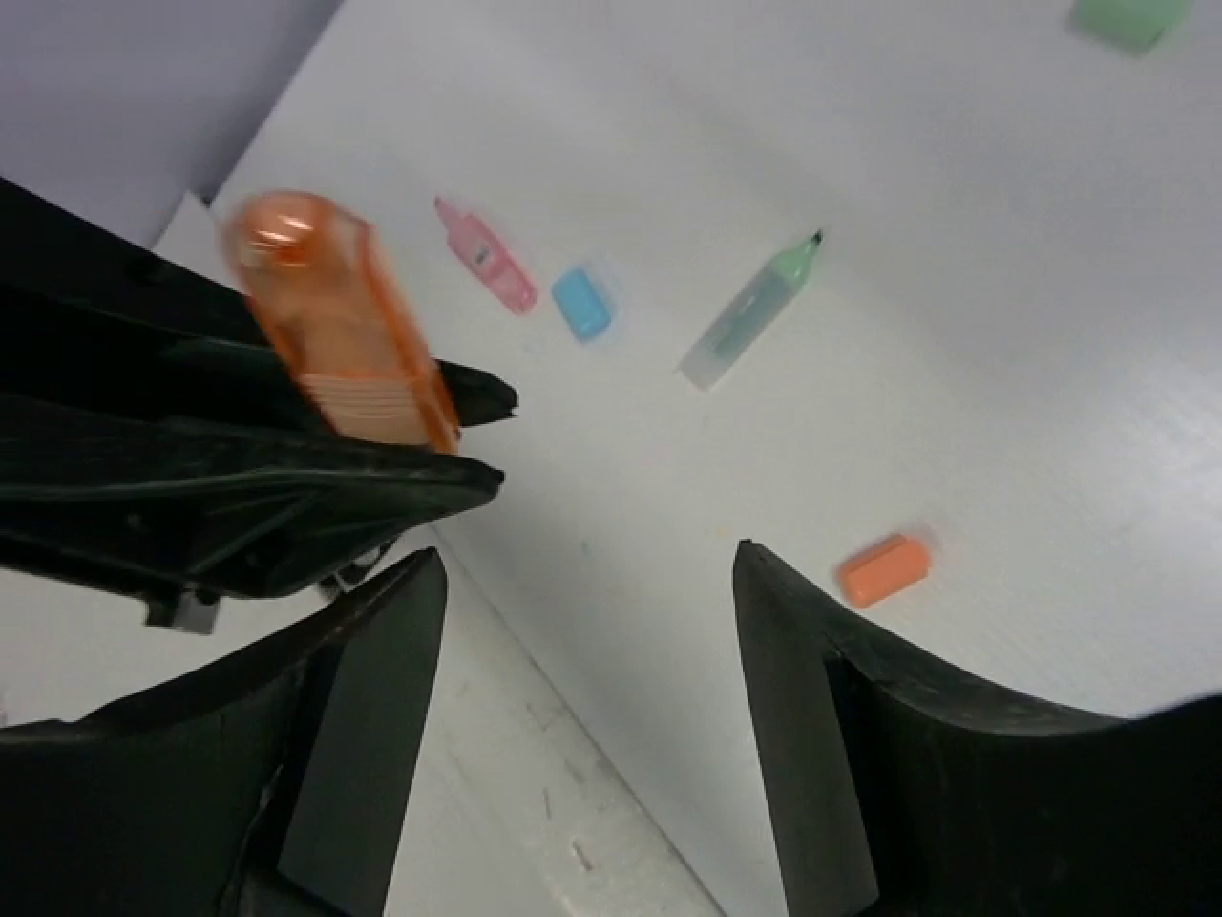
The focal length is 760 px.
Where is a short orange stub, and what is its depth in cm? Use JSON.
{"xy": [892, 564], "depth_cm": 36.9}
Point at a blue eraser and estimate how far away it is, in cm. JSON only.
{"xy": [579, 295], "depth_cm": 45.9}
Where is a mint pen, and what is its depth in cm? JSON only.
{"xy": [774, 287], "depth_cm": 41.2}
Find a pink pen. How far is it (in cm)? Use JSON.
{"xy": [478, 247], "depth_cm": 50.4}
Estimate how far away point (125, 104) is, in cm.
57.4
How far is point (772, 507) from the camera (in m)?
0.413
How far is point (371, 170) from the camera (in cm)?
56.3
